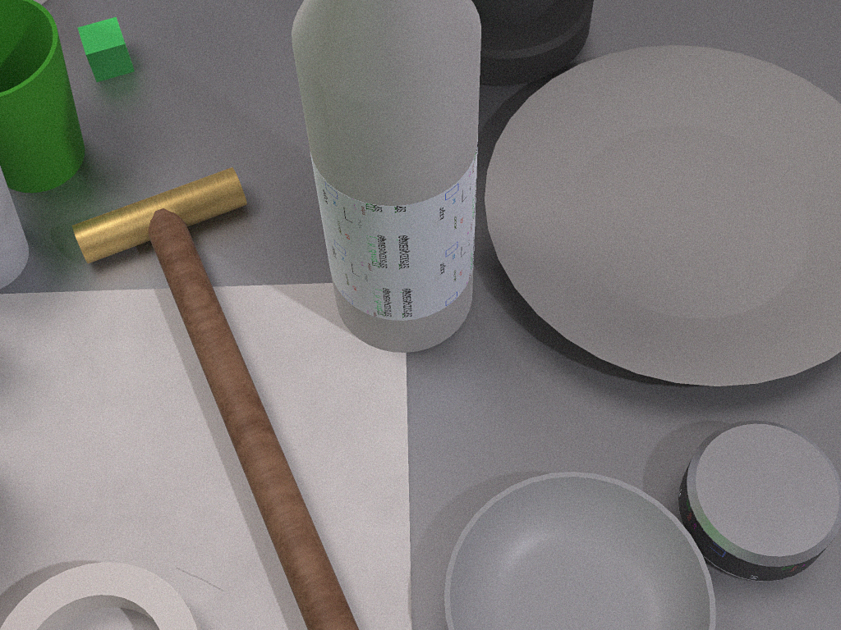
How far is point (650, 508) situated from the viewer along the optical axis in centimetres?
61.8

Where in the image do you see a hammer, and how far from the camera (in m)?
[227,376], 0.664 m

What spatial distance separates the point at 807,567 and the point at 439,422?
222mm

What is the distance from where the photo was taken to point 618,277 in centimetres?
72.0

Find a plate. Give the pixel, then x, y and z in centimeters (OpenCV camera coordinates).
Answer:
[677, 213], at (17.0, -6.7, 74.4)

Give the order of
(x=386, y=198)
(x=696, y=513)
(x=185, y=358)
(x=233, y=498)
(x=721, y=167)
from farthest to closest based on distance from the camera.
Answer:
(x=721, y=167)
(x=185, y=358)
(x=233, y=498)
(x=696, y=513)
(x=386, y=198)

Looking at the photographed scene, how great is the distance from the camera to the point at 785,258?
0.724m

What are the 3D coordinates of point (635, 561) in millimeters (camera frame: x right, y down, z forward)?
(119, 137, 623)

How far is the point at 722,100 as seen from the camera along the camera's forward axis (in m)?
0.783

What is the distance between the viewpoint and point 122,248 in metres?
0.730

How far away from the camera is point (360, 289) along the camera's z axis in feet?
2.119

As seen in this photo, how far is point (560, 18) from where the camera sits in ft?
2.602

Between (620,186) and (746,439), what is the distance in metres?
0.208

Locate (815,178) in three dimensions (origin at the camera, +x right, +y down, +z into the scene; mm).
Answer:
(264, -91, 751)

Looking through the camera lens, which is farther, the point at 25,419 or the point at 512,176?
the point at 512,176

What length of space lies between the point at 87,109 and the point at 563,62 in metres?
0.343

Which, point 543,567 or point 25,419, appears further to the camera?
point 25,419

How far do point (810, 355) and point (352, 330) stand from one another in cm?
27.6

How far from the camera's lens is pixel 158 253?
718 millimetres
